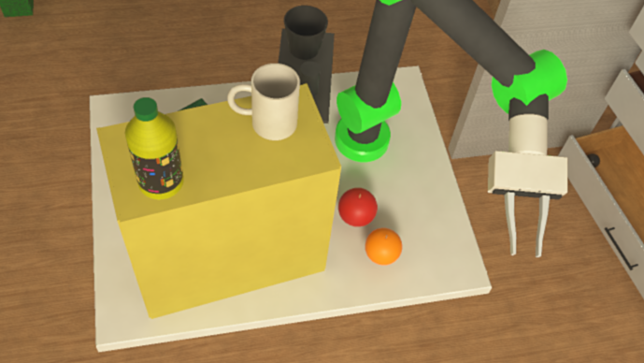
What's the 3D distance the mug at (267,110) to the bottle at (154,151)? Measure in m. Number only.

0.19

Need depth of the surface at (493,22) from the camera. Measure in m. Number only.

1.24

Give the 3D distance separating the cup at (307,26) and the surface at (254,280). Measure in m. Number only.

0.53

0.86 m — is the cup at (307,26) closer than that to the camera? Reply YES or NO.

NO.

Compared with the surface at (320,81), is the mug at (267,110) closer to the camera? Reply YES or NO.

YES.

Can you estimate how far the surface at (320,81) is from the surface at (340,145)? Measure in m. Number only.

0.16

From the surface at (76,152), how far is the surface at (144,74)? Measure in m. Number only.

0.43

